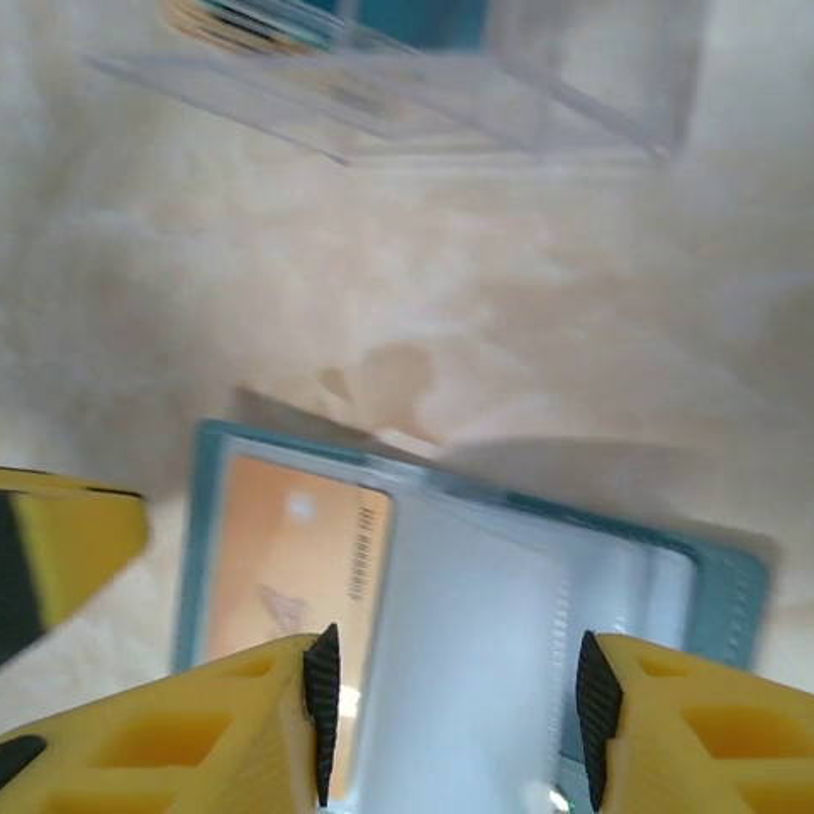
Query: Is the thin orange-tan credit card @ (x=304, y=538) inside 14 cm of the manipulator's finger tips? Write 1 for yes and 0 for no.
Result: 1
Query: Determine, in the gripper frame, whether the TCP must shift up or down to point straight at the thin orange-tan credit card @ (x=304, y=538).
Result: down
